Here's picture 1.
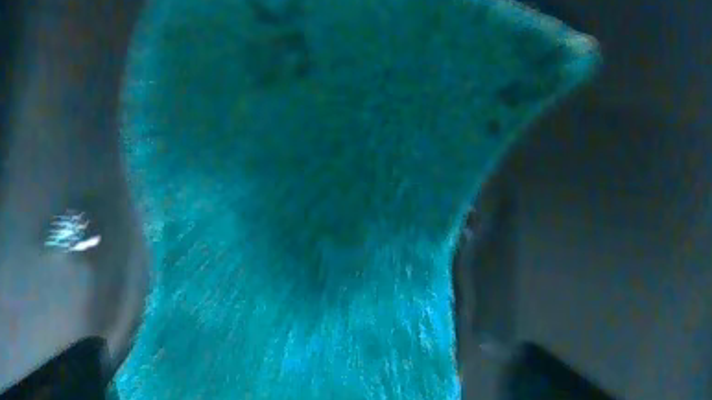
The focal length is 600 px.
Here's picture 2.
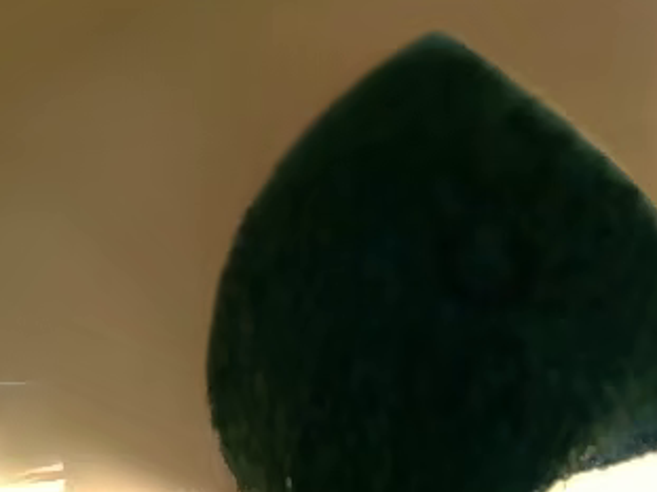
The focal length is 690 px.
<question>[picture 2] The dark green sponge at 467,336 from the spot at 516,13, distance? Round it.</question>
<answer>4 centimeters.</answer>
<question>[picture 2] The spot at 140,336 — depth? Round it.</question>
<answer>9 centimeters.</answer>
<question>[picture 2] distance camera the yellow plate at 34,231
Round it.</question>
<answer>8 centimeters.</answer>
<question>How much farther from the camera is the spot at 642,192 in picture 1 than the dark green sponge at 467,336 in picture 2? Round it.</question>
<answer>6 centimeters.</answer>
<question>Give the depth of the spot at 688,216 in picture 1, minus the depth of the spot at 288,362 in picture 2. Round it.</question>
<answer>6 centimeters.</answer>
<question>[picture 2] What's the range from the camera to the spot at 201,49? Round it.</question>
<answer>8 centimeters.</answer>
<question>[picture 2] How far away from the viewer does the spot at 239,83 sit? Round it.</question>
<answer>8 centimeters.</answer>
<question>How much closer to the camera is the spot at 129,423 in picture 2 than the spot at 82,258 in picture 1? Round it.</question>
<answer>5 centimeters.</answer>
